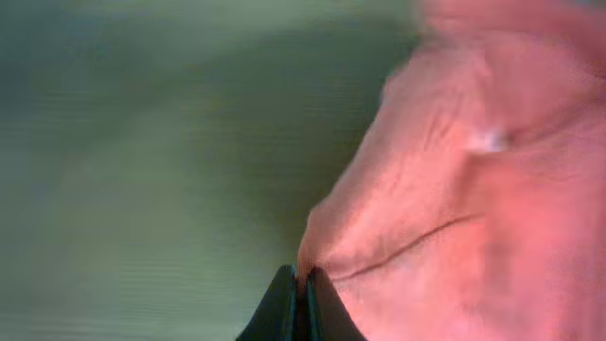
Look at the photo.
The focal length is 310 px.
Question: What depth does the camera see the red garment at pixel 454,189 at? [cm]
Answer: roughly 25.7 cm

Question: If you measured straight from point 585,92 to the red garment at pixel 454,189 with a ruler, what would you get? [cm]
Answer: roughly 14.8 cm

Question: What is the distance between point 533,44 and point 39,104, measured point to point? [cm]
Answer: roughly 41.6 cm

